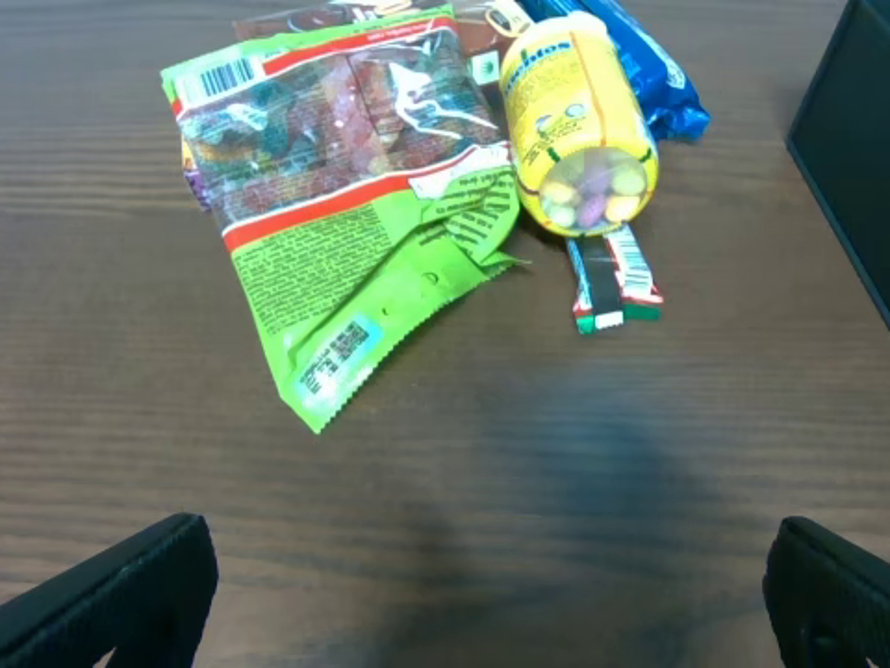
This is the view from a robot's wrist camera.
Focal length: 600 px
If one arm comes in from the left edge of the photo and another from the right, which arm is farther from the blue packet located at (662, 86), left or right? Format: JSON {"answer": "left"}
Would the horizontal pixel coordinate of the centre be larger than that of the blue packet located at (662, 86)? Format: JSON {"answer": "no"}
